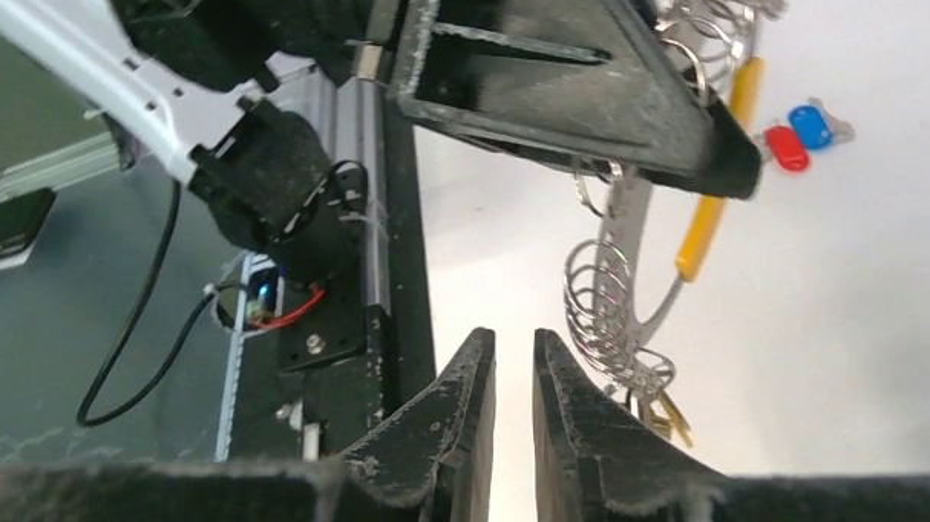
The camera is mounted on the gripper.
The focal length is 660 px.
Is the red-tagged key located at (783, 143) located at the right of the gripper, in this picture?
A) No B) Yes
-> B
